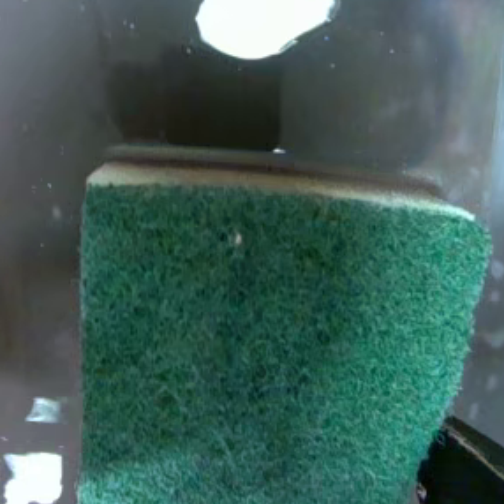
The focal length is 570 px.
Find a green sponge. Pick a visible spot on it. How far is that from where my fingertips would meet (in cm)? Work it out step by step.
Where the fingertips would meet: pixel (203, 441), depth ≈ 9.5 cm
Green sponge: pixel (282, 286), depth ≈ 7.4 cm
Forward = object depth − fingertip depth = 7.4 − 9.5 = -2.1 cm
Right of the fingertips ≈ 1.0 cm
Down from the fingertips ≈ -2.8 cm
Straight-line distance = √(forward² + right² + down²) = √((-2.1)² + 1.0² + (-2.8)²) = 3.6 cm
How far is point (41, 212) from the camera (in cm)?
10.4
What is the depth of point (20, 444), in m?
0.115
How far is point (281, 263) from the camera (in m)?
0.073
